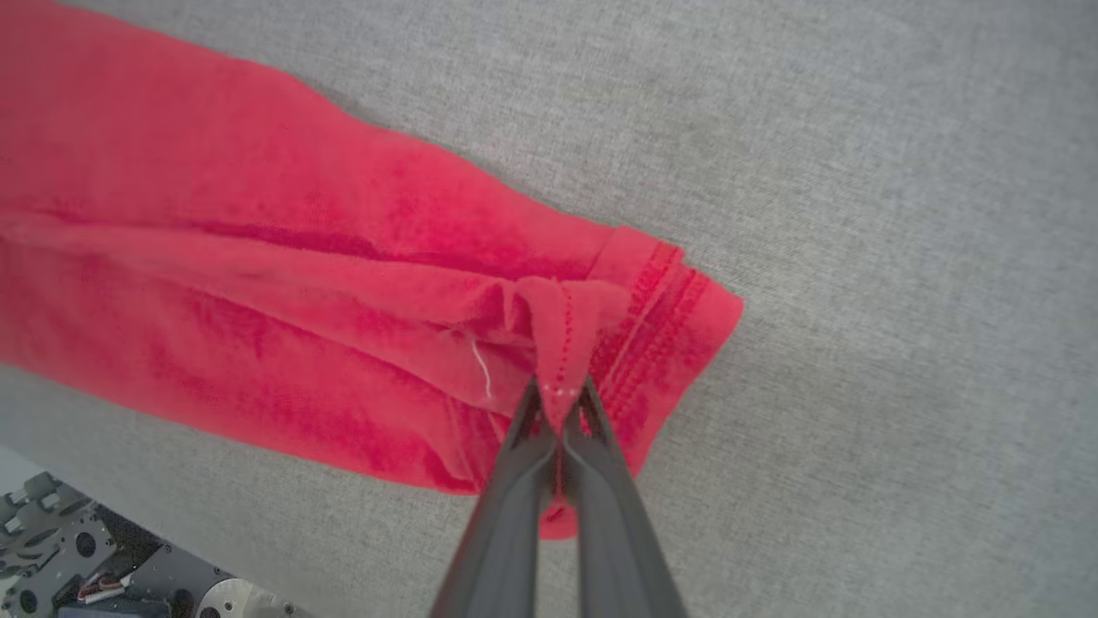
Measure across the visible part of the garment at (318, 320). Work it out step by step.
Physical span ≈ 11.4 cm
Edges: (279, 449), (379, 128)
Apparent span = sqrt((379 - 279)^2 + (449 - 128)^2) = 336 px
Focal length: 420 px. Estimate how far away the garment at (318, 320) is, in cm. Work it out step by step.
Depth = focal length * physical span / apparent span = 420 * 11.4 / 336 = 14.2 cm
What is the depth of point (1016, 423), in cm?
12.5
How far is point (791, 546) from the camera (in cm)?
13.2
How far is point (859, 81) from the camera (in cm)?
13.0
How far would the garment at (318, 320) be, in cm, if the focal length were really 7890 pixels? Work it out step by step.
Depth = focal length * physical span / apparent span = 7890 * 11.4 / 336 = 267.7 cm
